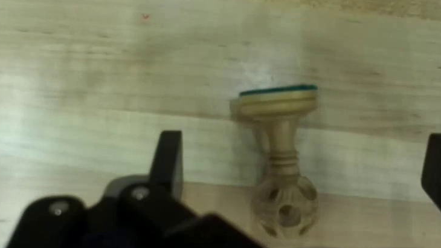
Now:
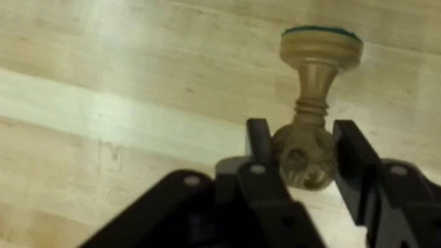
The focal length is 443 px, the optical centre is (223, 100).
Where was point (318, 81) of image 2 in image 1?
moved
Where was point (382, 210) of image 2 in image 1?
on the gripper
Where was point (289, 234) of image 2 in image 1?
on the gripper
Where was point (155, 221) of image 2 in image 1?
on the gripper
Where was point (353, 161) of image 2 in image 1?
on the gripper
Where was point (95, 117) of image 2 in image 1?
out of view
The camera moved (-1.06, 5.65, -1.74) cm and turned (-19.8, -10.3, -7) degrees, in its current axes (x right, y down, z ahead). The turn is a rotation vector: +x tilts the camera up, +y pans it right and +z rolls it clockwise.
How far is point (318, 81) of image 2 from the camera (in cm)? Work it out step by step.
Match in image 1: it moved, so can't triangulate
Depth by eye ≈ 16.3 cm
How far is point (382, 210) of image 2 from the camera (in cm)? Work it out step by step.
Match in image 1: it moves with the camera, so can't triangulate
Depth by eye ≈ 12.2 cm
